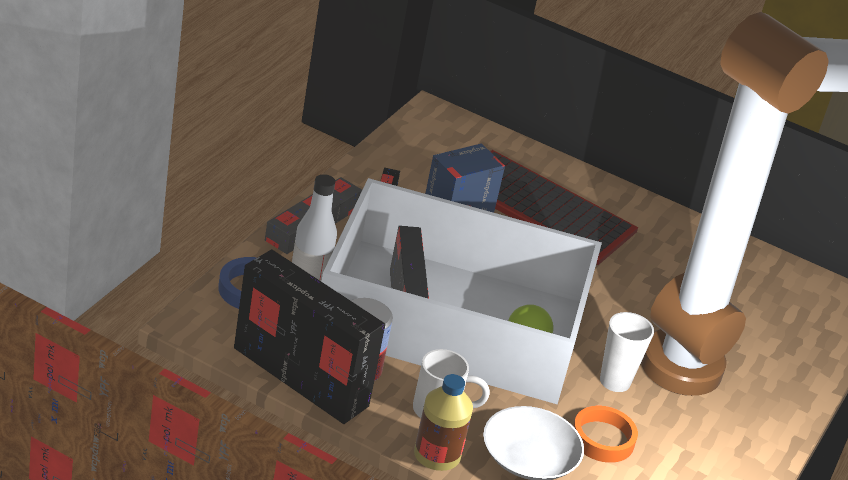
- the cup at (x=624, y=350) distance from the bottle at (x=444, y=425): 0.34 meters
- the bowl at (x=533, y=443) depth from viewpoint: 2.58 meters
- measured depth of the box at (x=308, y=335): 2.52 meters
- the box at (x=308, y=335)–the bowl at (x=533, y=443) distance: 0.36 meters
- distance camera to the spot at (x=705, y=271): 2.61 meters
